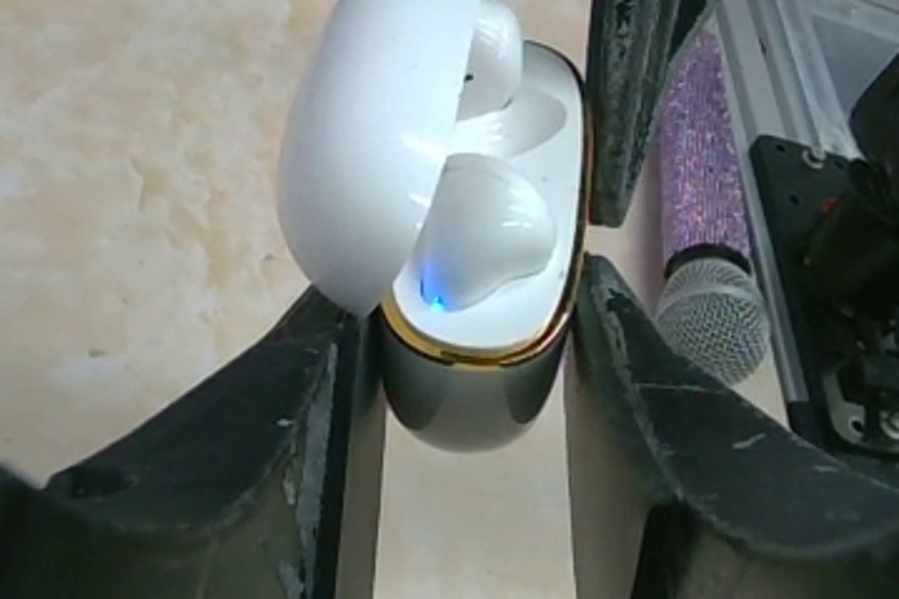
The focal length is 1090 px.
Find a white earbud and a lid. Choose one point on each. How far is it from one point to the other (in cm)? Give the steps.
White earbud: pixel (487, 241), depth: about 11.7 cm
Lid: pixel (376, 106), depth: about 11.1 cm
Gap across the image: about 1.8 cm
Depth gap = 11.7 - 11.1 = 0.6 cm
Distance = sqrt(gap across the image^2 + depth gap^2) = sqrt(1.8^2 + 0.6^2) = 1.9 cm
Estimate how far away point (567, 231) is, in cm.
12.3
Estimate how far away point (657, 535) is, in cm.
6.3
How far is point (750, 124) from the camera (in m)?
0.649
